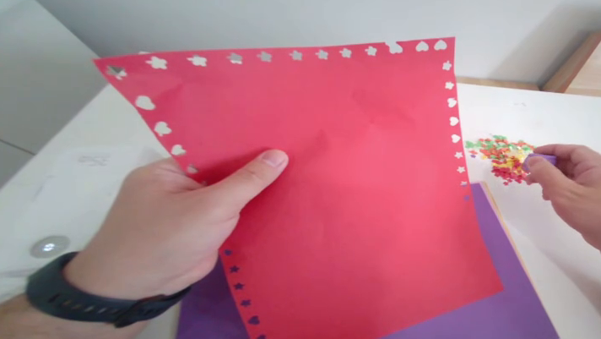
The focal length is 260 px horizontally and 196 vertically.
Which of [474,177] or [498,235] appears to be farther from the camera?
[474,177]

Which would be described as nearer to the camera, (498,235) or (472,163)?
(498,235)

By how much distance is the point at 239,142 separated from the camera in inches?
8.51

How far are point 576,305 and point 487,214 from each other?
14.1cm

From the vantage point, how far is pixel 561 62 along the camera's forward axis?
2.077ft

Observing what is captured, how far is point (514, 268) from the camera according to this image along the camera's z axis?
19.7 centimetres

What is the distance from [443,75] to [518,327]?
29.4 centimetres

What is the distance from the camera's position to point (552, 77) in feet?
2.157

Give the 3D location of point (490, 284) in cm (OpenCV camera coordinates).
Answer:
(16.4, 14.1, 19.0)

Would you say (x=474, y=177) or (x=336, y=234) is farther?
(x=474, y=177)

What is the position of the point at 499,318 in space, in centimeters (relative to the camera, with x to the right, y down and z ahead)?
(16.3, 17.4, 17.4)

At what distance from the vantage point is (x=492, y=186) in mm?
259

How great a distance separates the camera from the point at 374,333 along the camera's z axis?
0.198 m

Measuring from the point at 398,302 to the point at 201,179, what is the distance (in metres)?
0.194

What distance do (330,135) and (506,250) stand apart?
22.9 centimetres

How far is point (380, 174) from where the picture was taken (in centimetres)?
21.5

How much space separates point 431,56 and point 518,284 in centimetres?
28.0

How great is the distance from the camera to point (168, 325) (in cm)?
24.3

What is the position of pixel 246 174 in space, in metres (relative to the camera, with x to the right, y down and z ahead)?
(-0.031, 0.005, 0.199)

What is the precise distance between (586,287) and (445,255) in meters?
0.161

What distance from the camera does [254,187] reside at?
0.666 ft
